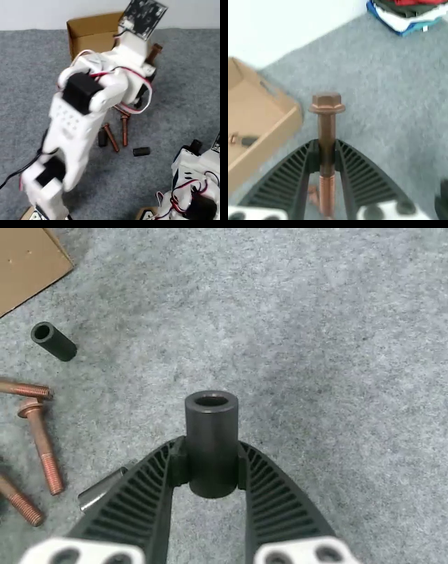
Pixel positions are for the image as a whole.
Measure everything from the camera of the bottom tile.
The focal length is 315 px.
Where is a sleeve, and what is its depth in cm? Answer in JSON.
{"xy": [212, 438], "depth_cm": 11.1}
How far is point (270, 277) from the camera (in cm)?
27.0
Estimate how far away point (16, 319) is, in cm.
28.4
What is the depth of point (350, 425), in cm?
22.2
